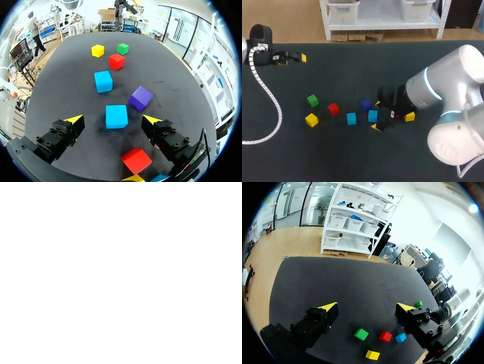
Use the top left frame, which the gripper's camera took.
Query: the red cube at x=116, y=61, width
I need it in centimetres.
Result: About 4.2cm
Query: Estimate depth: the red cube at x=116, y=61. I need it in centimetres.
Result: About 18.5cm
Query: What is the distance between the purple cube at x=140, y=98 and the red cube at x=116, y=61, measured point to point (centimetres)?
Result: About 10.7cm
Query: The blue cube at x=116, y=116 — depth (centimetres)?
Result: About 10.3cm
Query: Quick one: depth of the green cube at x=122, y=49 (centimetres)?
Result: About 24.6cm
